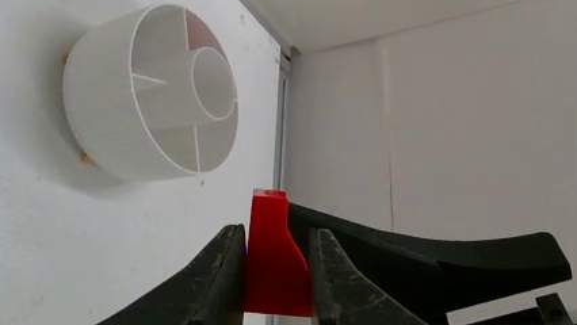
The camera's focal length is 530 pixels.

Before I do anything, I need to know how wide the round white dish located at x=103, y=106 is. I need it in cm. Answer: 14.3 centimetres
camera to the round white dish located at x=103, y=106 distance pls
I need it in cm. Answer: 40.7 centimetres
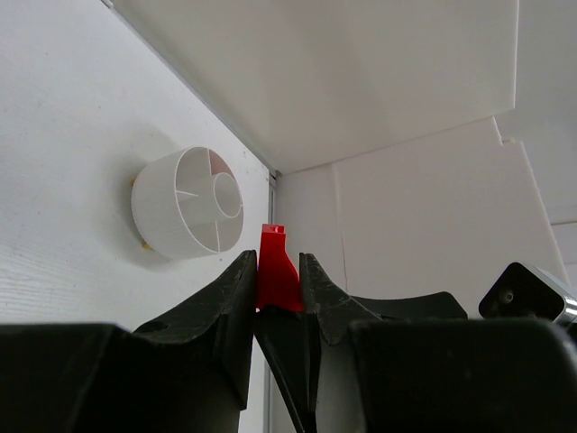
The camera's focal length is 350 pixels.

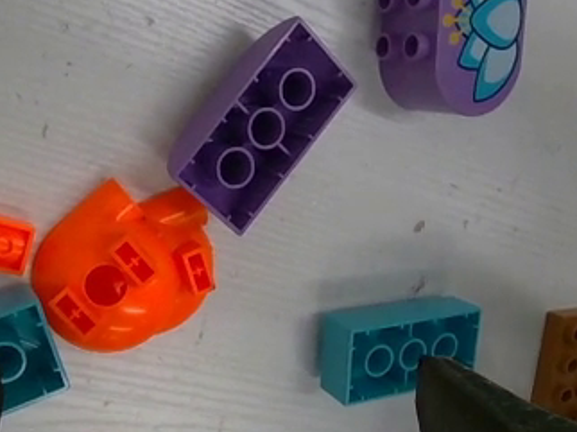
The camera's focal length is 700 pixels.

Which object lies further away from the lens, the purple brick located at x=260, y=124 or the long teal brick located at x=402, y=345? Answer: the long teal brick
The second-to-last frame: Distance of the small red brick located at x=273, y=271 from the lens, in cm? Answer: 14.5 centimetres
